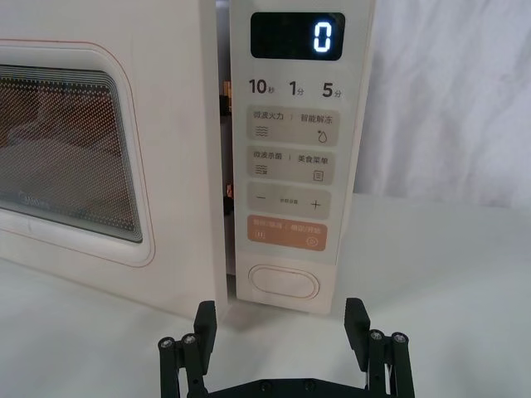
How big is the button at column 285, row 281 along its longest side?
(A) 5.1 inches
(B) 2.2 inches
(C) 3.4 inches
B
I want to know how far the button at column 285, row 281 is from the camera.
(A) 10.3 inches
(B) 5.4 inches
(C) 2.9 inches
A
